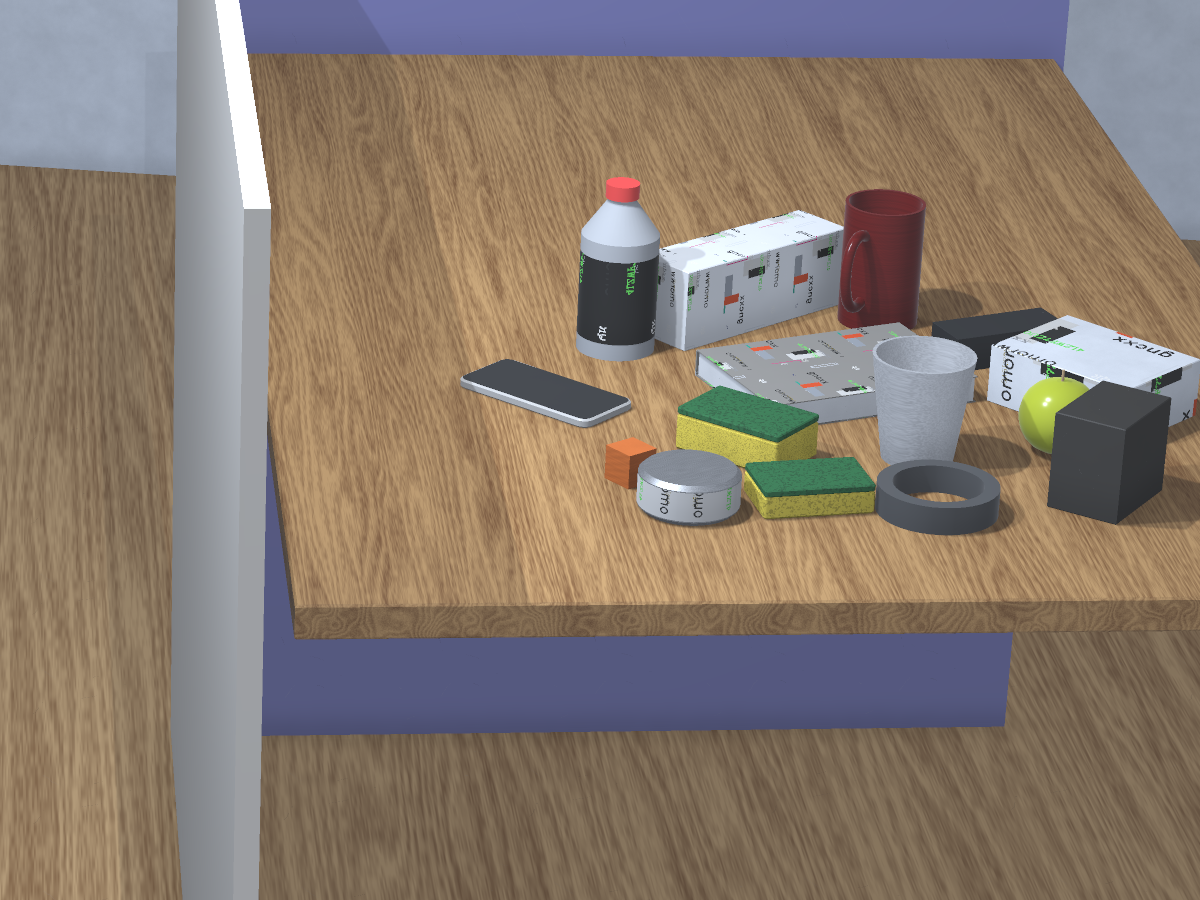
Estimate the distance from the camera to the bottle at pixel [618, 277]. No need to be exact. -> Maybe 3.9 m.
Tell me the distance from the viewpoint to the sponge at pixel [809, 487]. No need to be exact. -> About 3.6 m.
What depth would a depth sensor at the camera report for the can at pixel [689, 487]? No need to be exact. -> 3.6 m from the camera.
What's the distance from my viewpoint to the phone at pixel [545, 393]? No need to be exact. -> The depth is 3.8 m.
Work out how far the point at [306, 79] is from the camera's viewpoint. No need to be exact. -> Looks like 4.6 m.
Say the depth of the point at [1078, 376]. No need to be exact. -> The camera is 3.8 m from the point at [1078, 376].
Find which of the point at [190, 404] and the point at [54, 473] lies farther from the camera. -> It would be the point at [54, 473].
